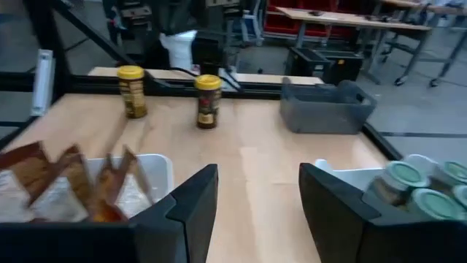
> Do you know how far the fingertips are from the yellow-lidded jar at (130,73)? Roughly is fine.
17 inches
> Along the gripper's pointing direction, how far is the fingertip plane from the taco seasoning packet at (25,164)? Roughly is fine.
5 inches
> Relative to my fingertips, how far to the side is the taco seasoning packet at (25,164)? Roughly is fine.
9 inches to the left
